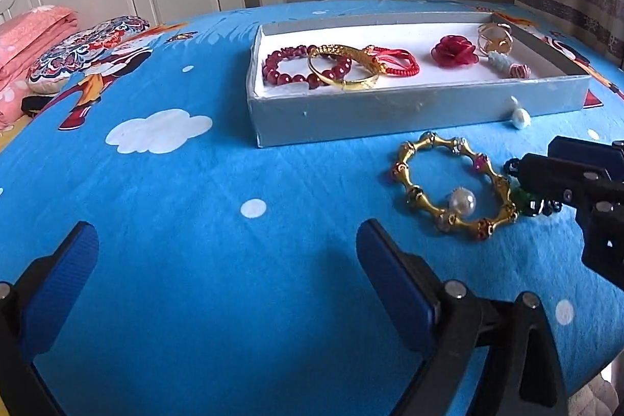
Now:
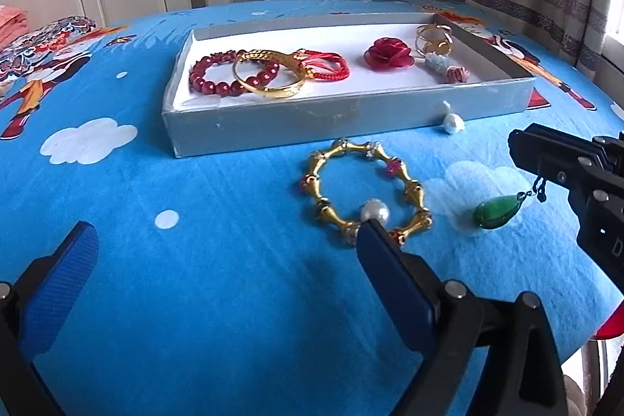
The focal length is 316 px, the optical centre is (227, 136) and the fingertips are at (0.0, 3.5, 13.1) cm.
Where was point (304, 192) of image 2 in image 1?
[394, 181]
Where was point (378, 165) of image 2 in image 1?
[464, 161]
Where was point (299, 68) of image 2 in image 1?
[372, 63]
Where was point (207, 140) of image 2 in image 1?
[291, 130]
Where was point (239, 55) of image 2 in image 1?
[310, 50]
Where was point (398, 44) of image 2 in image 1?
[463, 41]
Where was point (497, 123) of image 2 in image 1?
[558, 120]
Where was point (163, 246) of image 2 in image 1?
[251, 235]
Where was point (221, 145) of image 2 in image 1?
[304, 135]
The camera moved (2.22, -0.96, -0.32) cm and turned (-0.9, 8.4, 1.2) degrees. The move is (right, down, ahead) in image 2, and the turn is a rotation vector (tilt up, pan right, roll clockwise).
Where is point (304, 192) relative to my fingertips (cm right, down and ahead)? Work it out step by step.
Same point in image 1: (394, 181)
Lens distortion: too large to triangulate
Estimated depth ~ 15.7 cm
Right of the camera = (x - centre x) * depth / focal length = (304 - 227) * 15.7 / 316 = 3.8 cm
Down from the camera = (y - centre y) * depth / focal length = (192 - 136) * 15.7 / 316 = 2.8 cm
Offset = (right, down, depth) - fingertips = (3.8, 2.8, 15.7) - (0.0, 3.5, 13.1) = (3.8, -0.7, 2.6) cm
Between the fingers? no
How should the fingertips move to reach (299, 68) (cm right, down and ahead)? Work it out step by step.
Same point in image 1: (372, 63)
Lens distortion: too large to triangulate
Estimated depth ~ 25.0 cm
Right of the camera ~ 5.9 cm
Down from the camera ~ -5.6 cm
Offset = (right, down, depth) - fingertips = (5.9, -5.6, 25.0) - (0.0, 3.5, 13.1) = (5.9, -9.1, 11.9) cm
Between the fingers? no
